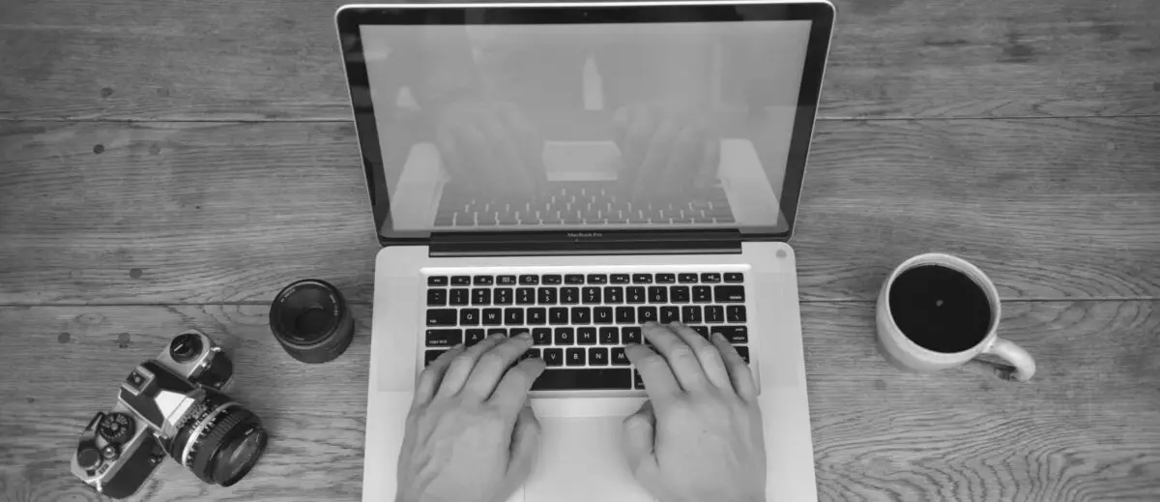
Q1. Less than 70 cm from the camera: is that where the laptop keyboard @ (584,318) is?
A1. No.

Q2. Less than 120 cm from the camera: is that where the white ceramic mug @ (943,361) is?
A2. Yes.

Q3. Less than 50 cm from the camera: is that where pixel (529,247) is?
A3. No.

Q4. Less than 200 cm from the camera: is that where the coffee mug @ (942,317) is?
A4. Yes.

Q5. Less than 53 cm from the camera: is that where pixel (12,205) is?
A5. No.

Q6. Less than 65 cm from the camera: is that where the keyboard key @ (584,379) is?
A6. No.

